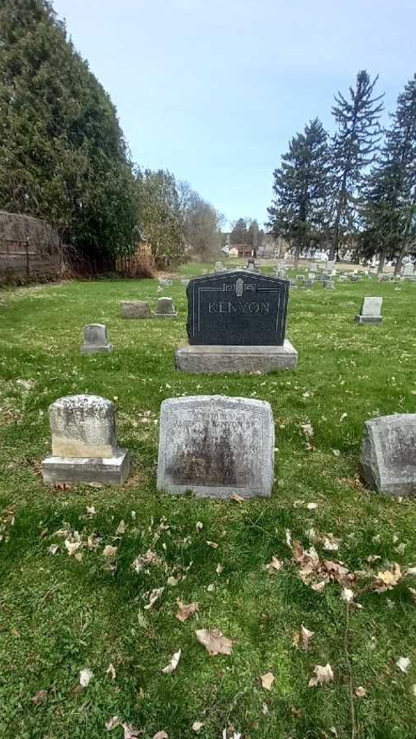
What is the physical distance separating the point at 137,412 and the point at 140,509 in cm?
208

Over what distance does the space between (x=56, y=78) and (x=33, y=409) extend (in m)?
24.8

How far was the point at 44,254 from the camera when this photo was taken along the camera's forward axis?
832 inches

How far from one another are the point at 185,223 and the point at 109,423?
182 feet

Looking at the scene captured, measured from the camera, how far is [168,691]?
186 cm

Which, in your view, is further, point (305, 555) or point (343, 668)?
point (305, 555)

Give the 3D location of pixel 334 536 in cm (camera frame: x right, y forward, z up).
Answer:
(104, 293, -138)

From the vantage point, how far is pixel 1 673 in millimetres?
1947

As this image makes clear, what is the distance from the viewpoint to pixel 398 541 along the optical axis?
2.86m

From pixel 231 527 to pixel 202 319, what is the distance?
4686 mm

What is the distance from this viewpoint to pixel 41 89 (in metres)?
21.9

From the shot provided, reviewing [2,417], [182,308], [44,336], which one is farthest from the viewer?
[182,308]

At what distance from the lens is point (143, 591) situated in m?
2.45

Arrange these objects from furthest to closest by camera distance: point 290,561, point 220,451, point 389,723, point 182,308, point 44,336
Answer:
point 182,308
point 44,336
point 220,451
point 290,561
point 389,723

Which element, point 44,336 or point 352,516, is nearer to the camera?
point 352,516

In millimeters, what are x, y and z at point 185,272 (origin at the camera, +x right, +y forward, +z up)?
(-2258, 37635, 9596)

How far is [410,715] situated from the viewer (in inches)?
69.9

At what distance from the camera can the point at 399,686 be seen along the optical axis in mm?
1891

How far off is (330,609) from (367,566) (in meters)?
0.53

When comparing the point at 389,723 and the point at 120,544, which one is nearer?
the point at 389,723

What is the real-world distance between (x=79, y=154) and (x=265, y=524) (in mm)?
25360

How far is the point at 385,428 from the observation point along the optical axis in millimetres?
3322

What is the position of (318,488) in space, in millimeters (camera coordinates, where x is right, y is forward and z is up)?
(1079, 3510, -1170)
